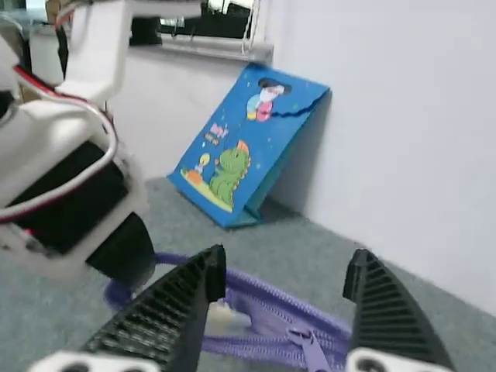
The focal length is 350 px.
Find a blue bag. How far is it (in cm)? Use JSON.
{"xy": [248, 146], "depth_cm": 54.1}
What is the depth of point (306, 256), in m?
0.469
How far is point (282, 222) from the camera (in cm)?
55.7
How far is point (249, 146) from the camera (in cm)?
54.0
